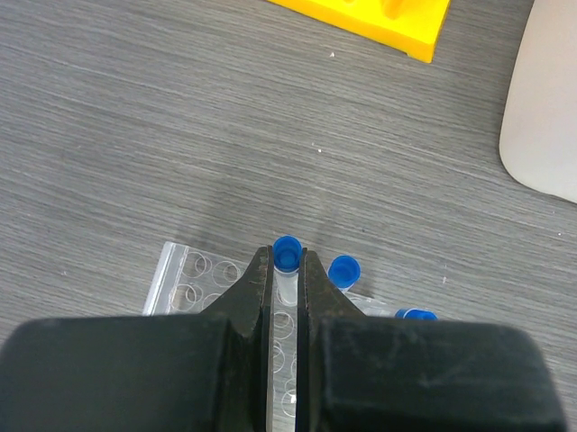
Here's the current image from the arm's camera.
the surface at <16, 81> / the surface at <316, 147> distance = 21 centimeters.
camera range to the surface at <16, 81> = 24 centimeters.
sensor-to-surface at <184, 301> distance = 23 centimeters.
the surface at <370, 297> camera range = 23 centimeters.
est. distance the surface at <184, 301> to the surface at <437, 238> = 17 centimeters.
